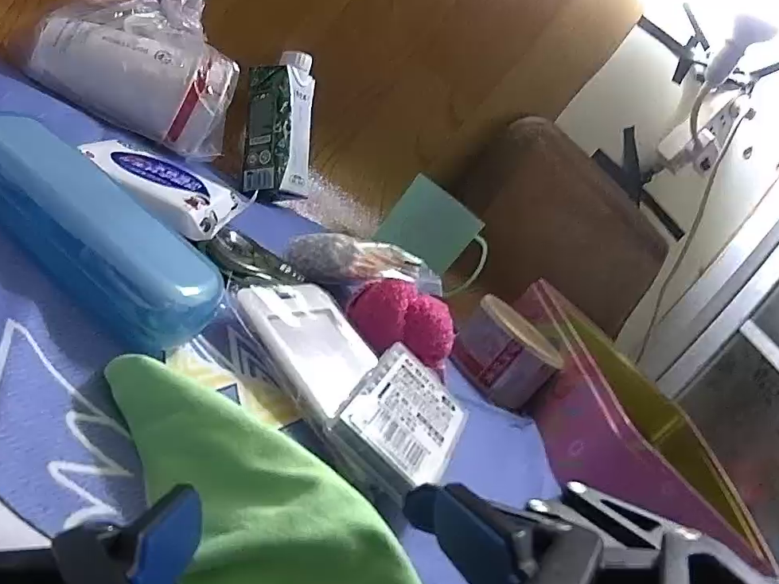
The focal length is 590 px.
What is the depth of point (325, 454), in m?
0.246
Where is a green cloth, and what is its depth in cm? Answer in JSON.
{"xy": [282, 512], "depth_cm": 15.3}
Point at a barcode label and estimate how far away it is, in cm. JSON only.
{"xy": [393, 417], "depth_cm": 25.5}
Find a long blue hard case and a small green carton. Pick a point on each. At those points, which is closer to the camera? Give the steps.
Long blue hard case: pixel (91, 234), depth ≈ 20.6 cm
Small green carton: pixel (282, 130), depth ≈ 46.1 cm
Comparison: 20.6 < 46.1
Closer: long blue hard case
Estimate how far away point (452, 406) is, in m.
0.292
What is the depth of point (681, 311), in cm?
79.9
